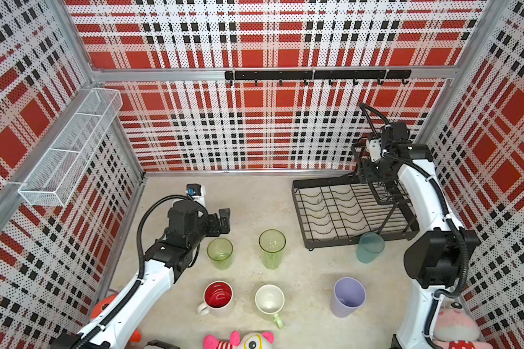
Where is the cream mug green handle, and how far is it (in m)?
(270, 299), 0.871 m
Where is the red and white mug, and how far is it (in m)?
(217, 294), 0.866 m
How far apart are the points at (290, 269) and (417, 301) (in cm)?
42.9
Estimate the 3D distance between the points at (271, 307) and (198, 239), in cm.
35.3
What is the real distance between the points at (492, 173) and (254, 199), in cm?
77.9
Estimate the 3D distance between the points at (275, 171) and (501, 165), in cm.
79.6
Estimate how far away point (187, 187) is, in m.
0.714
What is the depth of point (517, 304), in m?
0.734
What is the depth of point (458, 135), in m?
0.947
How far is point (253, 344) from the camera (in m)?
0.723
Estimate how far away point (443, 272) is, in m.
0.554
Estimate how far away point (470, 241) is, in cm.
51.6
